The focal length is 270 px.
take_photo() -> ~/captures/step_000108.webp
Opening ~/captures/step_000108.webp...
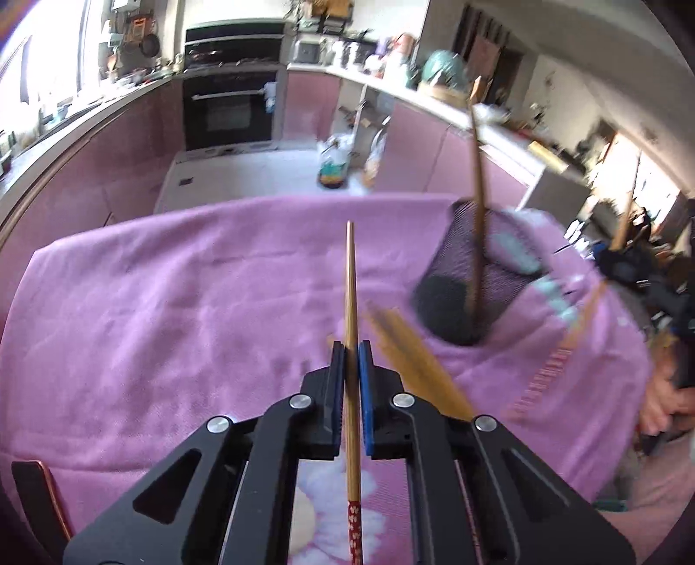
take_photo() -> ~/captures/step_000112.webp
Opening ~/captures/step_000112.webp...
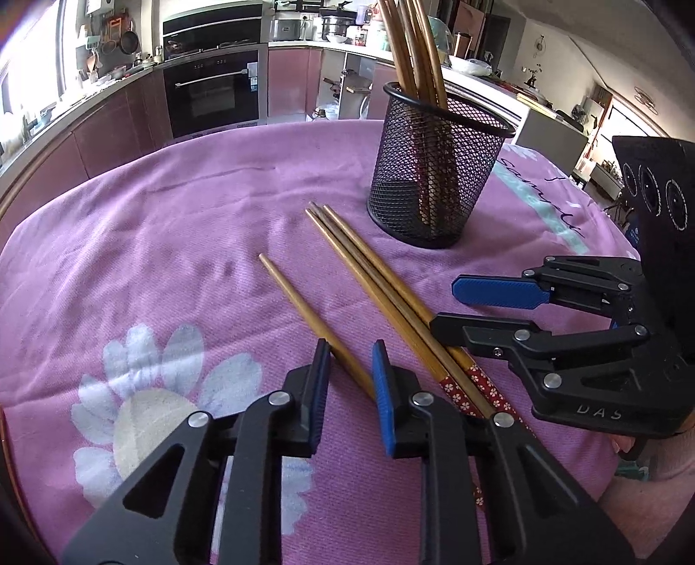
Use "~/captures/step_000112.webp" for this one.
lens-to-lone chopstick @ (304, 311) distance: 5.5 inches
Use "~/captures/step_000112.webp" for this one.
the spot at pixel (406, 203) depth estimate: 6.5 inches
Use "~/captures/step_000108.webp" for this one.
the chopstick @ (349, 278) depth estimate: 5.9 inches
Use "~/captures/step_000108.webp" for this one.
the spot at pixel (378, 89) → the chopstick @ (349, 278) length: 59.8 inches
